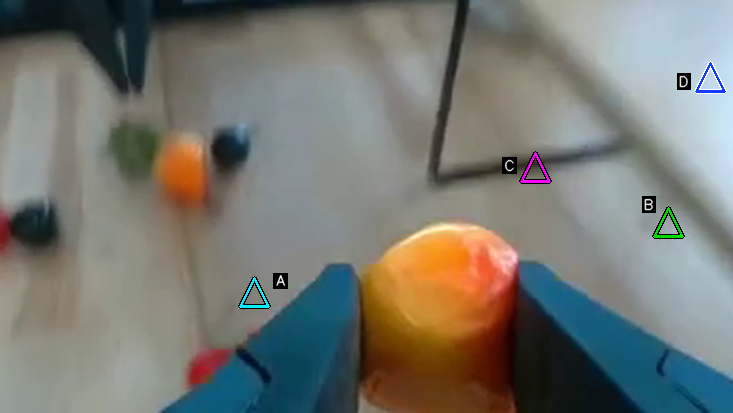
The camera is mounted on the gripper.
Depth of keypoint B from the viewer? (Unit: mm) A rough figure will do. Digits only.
403
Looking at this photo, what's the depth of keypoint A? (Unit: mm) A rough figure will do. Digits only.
353
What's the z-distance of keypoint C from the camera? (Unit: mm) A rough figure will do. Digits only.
433
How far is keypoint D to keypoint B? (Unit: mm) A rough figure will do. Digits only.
174
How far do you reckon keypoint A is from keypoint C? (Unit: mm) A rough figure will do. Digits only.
194
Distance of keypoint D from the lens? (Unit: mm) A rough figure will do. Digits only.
247
